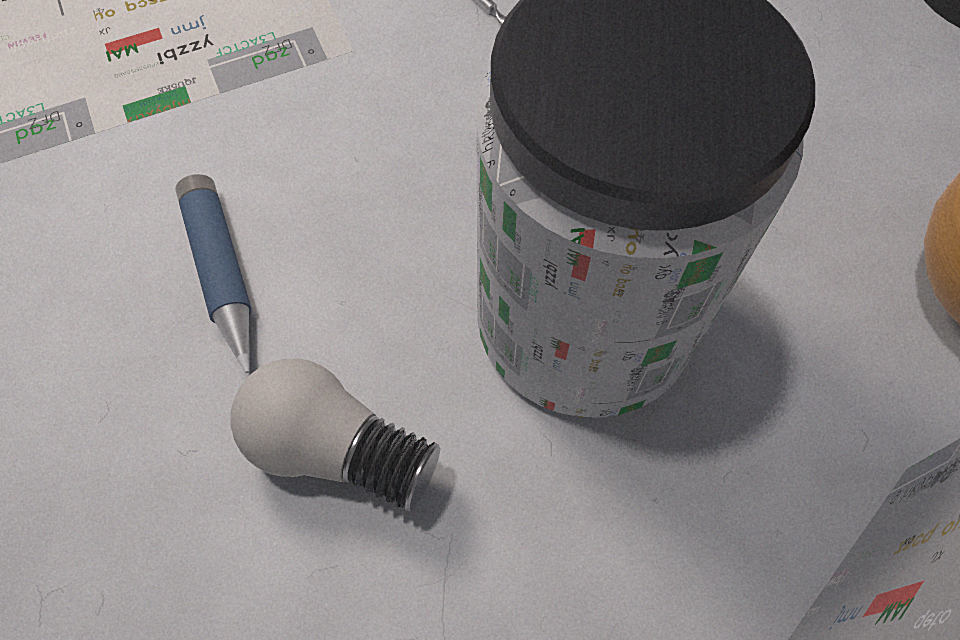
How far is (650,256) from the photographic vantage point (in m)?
0.198

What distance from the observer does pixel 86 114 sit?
1.232ft

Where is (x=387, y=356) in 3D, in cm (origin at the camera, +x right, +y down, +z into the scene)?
(-3.7, 1.5, 32.2)

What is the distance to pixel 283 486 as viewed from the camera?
29.9 cm

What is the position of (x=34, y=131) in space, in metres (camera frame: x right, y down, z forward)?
(-0.205, -0.087, 0.371)

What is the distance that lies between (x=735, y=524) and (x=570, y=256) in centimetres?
14.3

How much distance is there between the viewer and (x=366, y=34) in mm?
398

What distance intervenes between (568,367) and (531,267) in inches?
2.13

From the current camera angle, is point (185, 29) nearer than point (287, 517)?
No

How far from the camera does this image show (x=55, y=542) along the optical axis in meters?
0.290

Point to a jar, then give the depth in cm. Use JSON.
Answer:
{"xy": [627, 186], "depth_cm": 18.4}

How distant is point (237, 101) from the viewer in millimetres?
379

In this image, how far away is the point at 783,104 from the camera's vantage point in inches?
7.65

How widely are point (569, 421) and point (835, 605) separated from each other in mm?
108

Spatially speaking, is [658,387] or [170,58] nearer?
[658,387]

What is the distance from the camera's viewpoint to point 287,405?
26.9cm

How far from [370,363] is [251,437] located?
0.064 meters
